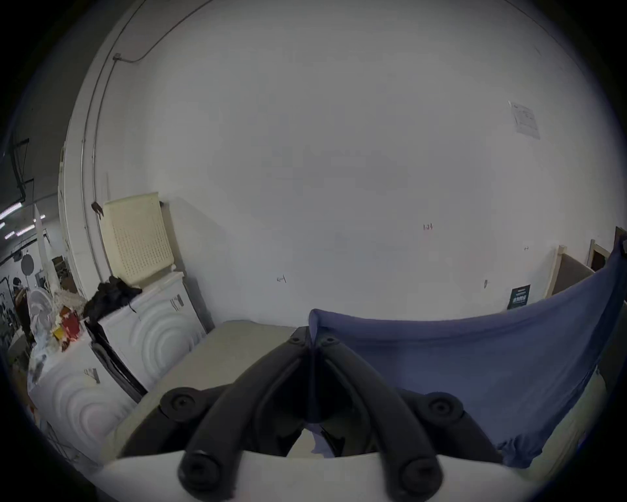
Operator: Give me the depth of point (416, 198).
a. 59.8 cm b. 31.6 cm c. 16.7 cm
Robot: a
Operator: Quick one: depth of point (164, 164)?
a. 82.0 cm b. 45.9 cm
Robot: a
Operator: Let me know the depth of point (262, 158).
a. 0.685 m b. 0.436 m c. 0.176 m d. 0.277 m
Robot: a
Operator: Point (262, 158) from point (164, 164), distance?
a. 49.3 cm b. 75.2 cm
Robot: b
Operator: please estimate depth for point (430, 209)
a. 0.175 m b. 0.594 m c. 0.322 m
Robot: b
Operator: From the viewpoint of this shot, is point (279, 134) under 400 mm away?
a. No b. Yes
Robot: a
